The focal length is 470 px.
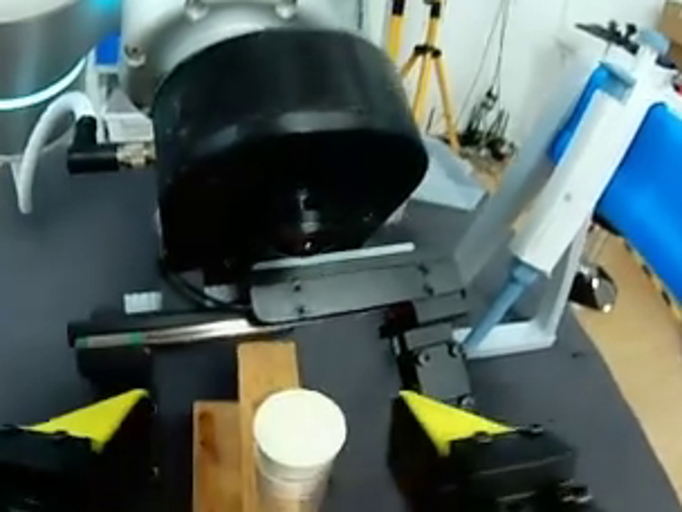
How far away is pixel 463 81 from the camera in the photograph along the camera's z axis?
2.46 meters

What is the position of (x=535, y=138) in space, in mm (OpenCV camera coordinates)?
(129, -74, 286)

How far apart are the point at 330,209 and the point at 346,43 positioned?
0.134 ft

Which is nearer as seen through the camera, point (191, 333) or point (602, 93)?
point (191, 333)

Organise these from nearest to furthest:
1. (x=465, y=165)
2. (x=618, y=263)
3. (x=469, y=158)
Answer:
1. (x=465, y=165)
2. (x=618, y=263)
3. (x=469, y=158)

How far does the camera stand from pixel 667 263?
0.19 metres

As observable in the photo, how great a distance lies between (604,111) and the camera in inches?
8.06

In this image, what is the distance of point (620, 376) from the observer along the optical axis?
143.1 centimetres

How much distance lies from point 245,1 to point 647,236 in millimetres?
217

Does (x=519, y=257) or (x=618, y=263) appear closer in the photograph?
(x=519, y=257)

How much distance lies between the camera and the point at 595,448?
0.35 metres

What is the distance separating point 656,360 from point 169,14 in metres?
1.93

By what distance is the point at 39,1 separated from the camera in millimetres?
158

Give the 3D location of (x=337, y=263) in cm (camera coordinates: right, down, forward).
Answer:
(-0.1, 0.2, 15.2)

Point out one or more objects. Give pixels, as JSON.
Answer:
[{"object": "stopper", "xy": [297, 439]}]

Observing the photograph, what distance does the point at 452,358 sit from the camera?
0.539 feet

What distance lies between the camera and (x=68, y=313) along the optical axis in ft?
1.24

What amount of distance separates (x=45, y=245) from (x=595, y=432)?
0.57m
